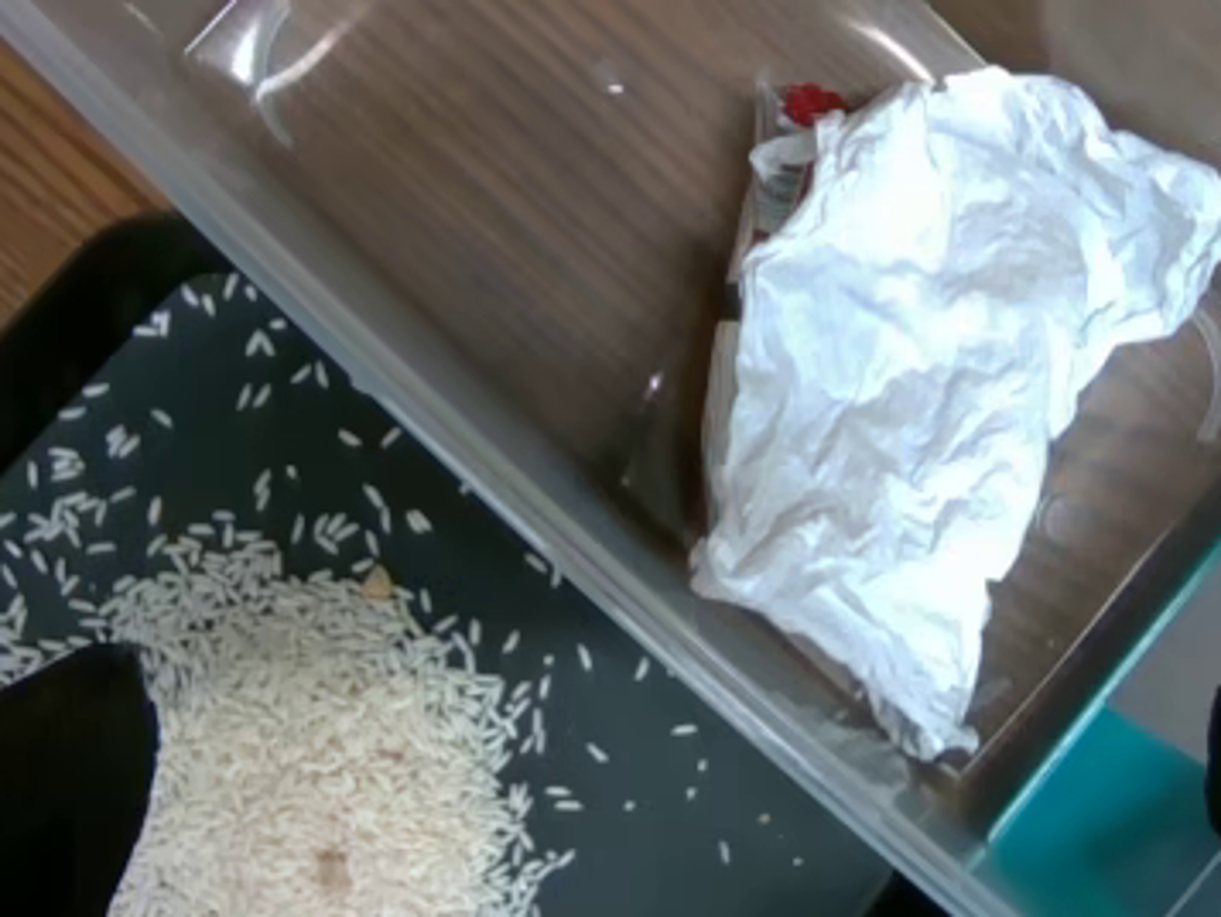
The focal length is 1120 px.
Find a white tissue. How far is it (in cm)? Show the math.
Location: (1000, 244)
Edges: (739, 284), (1047, 448)
Size in the image = √((1047 − 739)² + (448 − 284)²) = 349 px
True size ≈ 8.0 cm
Depth = focal length × true size / size in the image = 1120 × 8.0 / 349 = 25.7 cm
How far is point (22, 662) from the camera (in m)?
0.274
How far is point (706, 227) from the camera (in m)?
0.307
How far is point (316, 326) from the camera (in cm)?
19.8
